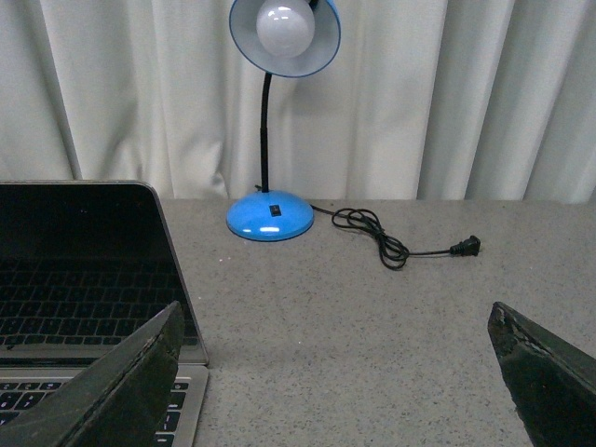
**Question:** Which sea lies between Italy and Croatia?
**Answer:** The Adriatic Sea lies between Italy and Croatia.

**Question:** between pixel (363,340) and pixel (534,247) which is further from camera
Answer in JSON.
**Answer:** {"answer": "pixel (534,247)"}

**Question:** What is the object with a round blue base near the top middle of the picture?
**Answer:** It is a desk lamp.

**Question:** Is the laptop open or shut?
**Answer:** Open

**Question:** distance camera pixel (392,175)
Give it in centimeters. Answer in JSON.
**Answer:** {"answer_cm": 65.1}

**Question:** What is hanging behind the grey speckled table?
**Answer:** A white curtain

